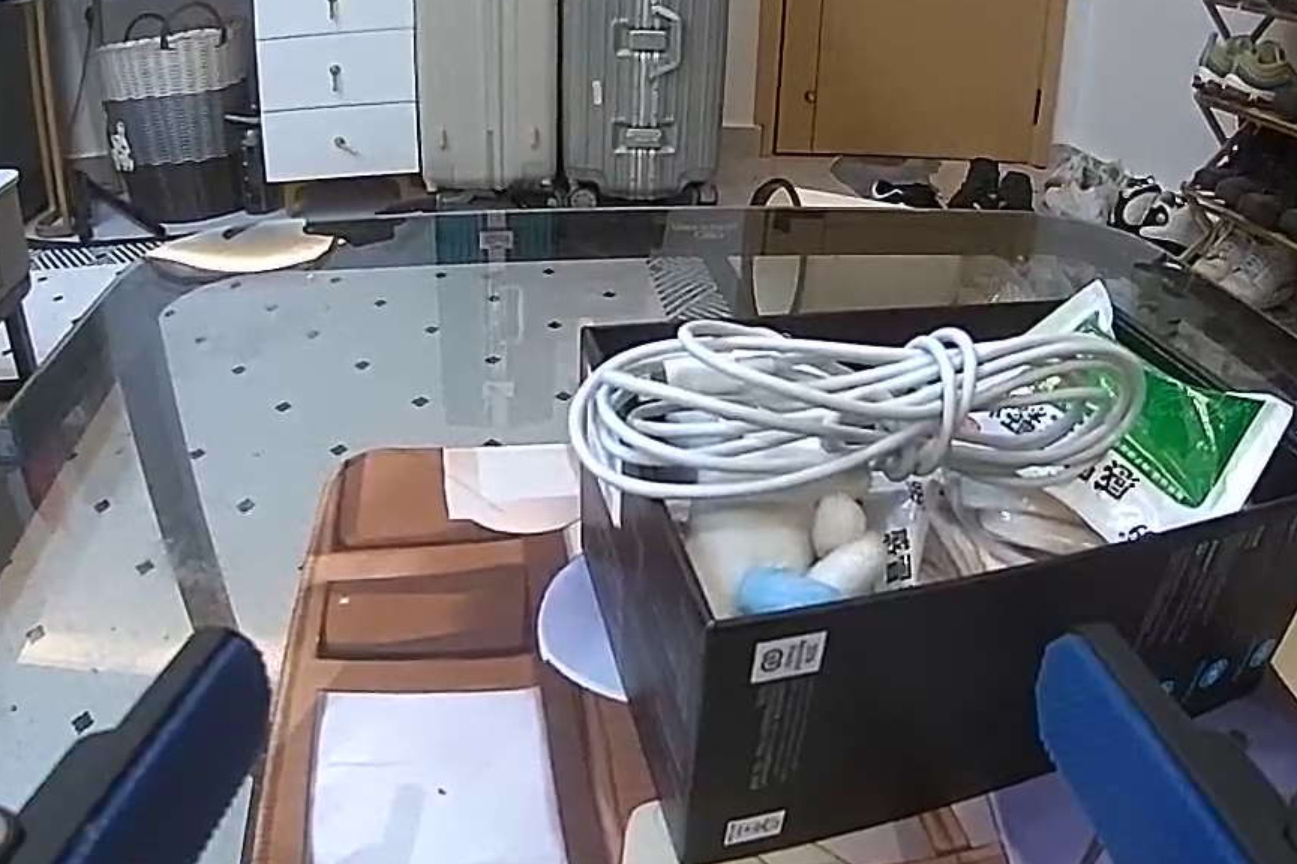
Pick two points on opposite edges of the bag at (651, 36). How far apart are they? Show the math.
True span ≈ 34.3 cm
Edge pixels: (562, 35), (727, 38)
Span in the image = √((727 − 562)² + (38 − 35)²) = 165 px
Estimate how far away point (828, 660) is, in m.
0.154
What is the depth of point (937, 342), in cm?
18.2
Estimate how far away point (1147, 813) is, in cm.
8.0
